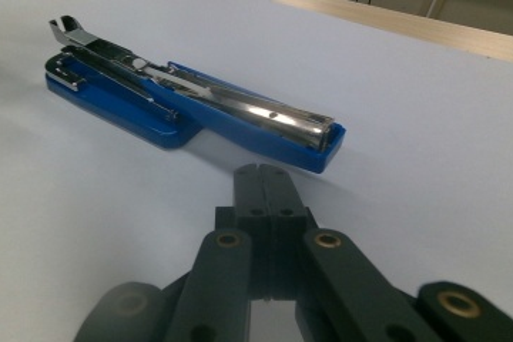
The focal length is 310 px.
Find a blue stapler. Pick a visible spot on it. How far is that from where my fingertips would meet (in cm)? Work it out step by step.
Where the fingertips would meet: at (254, 194), depth ≈ 11.2 cm
Blue stapler: at (163, 101), depth ≈ 17.7 cm
Forward = object depth - fingertip depth = 17.7 - 11.2 = 6.5 cm
Right of the fingertips ≈ -4.7 cm
Down from the fingertips ≈ -4.8 cm
Straight-line distance = sqrt(forward^2 + right^2 + down^2) = sqrt(6.5^2 + (-4.7)^2 + (-4.8)^2) = 9.3 cm
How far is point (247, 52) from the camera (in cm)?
25.5
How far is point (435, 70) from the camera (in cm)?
23.0
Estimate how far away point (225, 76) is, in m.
0.232
